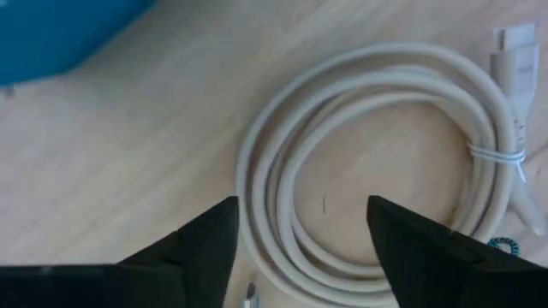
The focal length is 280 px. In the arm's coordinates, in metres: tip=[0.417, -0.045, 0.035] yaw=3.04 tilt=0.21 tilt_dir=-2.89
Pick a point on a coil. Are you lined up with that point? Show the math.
Coil: at (377, 171)
Going straight down, the gripper lands at: (283, 175)
Error right in the image ≈ 0.052 m
Error up in the image ≈ -0.002 m
Image right, in the arm's axes = (cos(yaw), sin(yaw)) = (cos(3.04), sin(3.04)) = (-0.995, 0.101)
Image up, in the arm's axes = (-sin(yaw), cos(yaw)) = (-0.101, -0.995)
Move = error right × image right + error up × image up = 0.052 × (-0.995, 0.101) + (-0.002) × (-0.101, -0.995) = (-0.052, 0.007) m
Target = tip + move = (0.417, -0.045) + (-0.052, 0.007) = (0.365, -0.038) m
Distance to move = √((-0.052)² + 0.007²) = 0.052 m
Lined up (within 0.02 m)? 0.052 ≥ 0.02, so no
